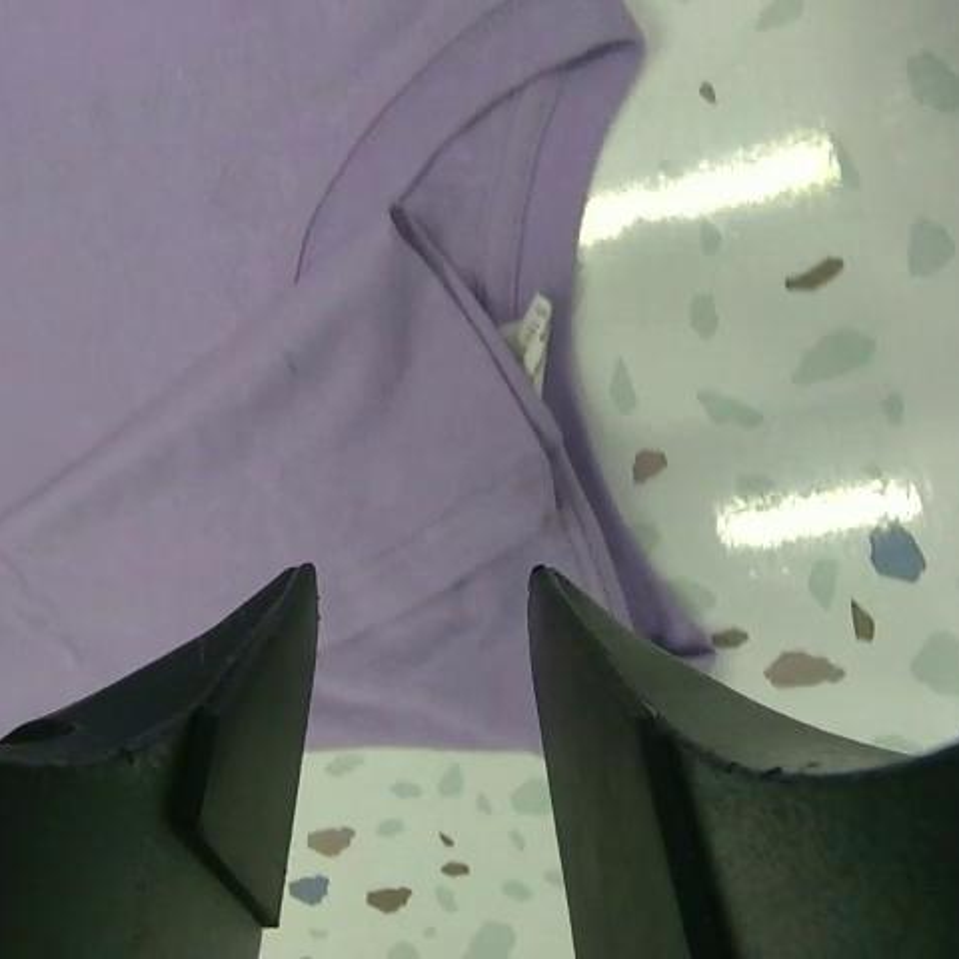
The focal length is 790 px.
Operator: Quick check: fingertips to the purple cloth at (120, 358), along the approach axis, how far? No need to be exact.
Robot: 12 centimetres
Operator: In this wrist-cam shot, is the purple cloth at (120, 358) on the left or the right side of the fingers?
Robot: Left
